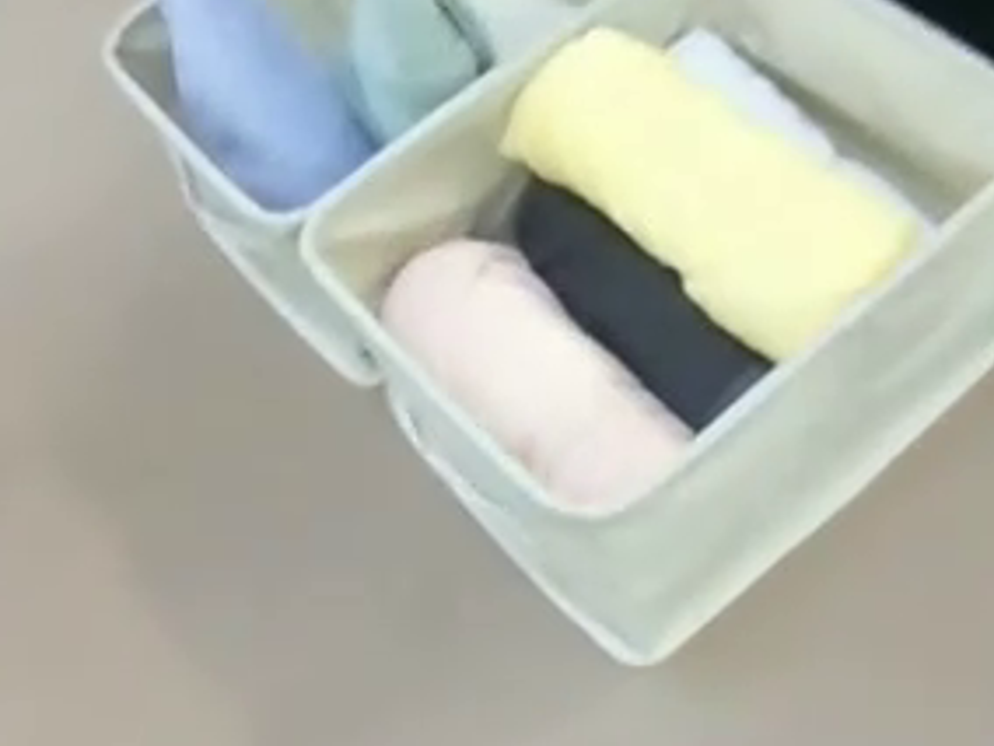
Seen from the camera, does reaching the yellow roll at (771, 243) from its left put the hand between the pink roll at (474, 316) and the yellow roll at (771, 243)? yes
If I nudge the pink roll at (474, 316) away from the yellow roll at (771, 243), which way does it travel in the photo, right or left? left
